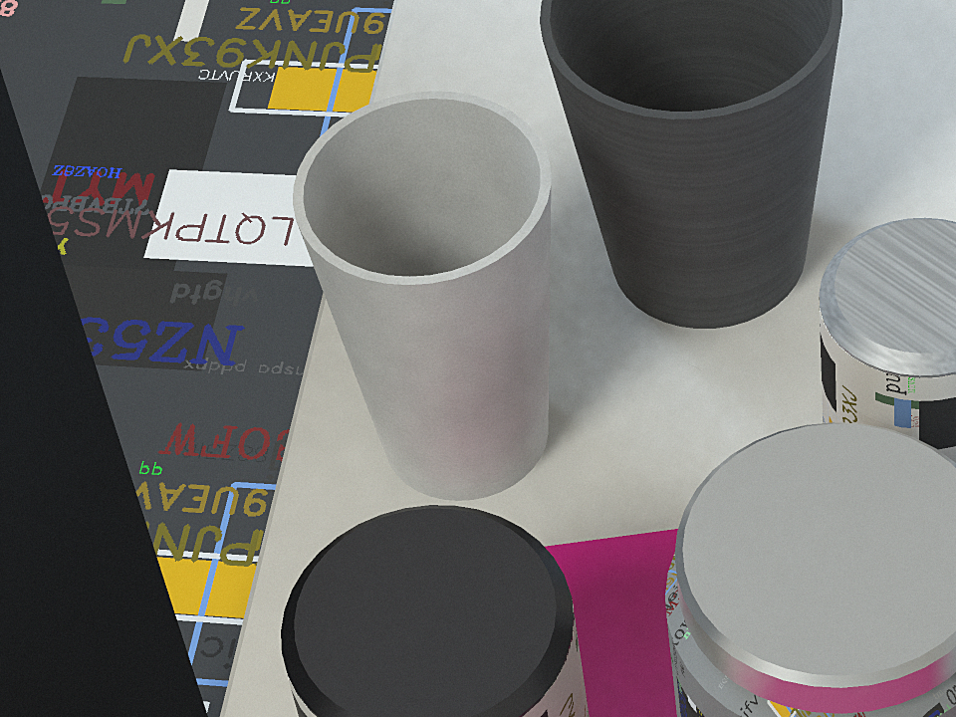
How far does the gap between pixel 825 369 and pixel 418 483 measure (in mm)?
169

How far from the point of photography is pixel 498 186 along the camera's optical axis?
89.8 cm

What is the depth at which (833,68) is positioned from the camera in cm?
90.3

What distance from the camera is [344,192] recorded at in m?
0.892

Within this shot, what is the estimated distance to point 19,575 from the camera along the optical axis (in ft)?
4.239

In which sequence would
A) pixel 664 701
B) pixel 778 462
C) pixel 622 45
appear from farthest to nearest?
pixel 622 45, pixel 664 701, pixel 778 462

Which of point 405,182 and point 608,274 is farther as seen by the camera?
point 608,274

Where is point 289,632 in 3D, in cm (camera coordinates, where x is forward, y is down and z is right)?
(77.6, 6.9, -4.7)

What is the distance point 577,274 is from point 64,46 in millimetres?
1045

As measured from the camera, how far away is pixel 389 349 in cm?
87.0

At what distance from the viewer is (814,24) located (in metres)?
0.923

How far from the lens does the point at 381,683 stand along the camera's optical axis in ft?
2.498

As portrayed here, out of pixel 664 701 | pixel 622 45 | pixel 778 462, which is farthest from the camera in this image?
pixel 622 45

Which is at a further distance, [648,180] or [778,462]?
[648,180]

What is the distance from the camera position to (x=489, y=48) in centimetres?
105.4

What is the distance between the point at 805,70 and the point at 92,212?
1.051m

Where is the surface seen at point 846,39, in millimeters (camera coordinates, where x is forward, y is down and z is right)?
(1039, -107, 124)

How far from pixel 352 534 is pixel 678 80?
0.796 feet

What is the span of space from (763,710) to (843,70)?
35.6 centimetres

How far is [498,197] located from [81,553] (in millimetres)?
523

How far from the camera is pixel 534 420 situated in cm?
92.0

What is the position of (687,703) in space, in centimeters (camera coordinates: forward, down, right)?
(75.5, 8.4, 5.1)

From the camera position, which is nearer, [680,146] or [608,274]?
[680,146]
